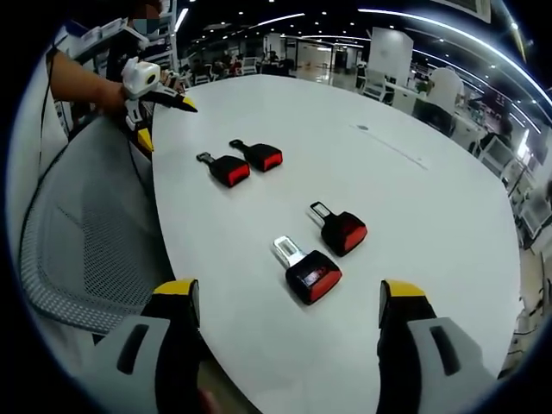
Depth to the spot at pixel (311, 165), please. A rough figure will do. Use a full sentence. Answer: From the lens, the spot at pixel (311, 165) is about 38 centimeters away.
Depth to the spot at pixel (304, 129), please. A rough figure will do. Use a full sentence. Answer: From the lens, the spot at pixel (304, 129) is about 53 centimeters away.
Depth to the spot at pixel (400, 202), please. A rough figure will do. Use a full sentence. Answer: From the lens, the spot at pixel (400, 202) is about 31 centimeters away.
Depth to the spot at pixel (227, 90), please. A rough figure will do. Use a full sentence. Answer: From the lens, the spot at pixel (227, 90) is about 100 centimeters away.
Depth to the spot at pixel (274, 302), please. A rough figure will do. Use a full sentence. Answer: From the lens, the spot at pixel (274, 302) is about 19 centimeters away.
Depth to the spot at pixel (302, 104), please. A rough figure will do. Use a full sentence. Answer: From the lens, the spot at pixel (302, 104) is about 71 centimeters away.
